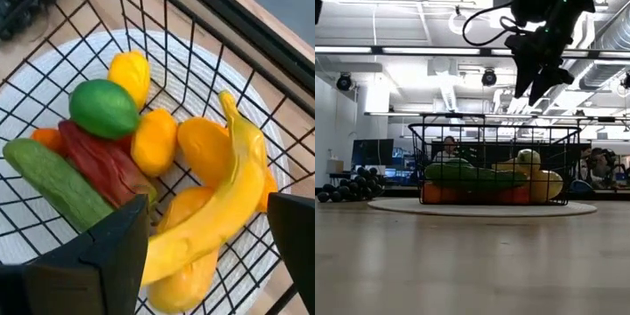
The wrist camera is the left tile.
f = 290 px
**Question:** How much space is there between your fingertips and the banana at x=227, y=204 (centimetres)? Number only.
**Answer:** 11.5

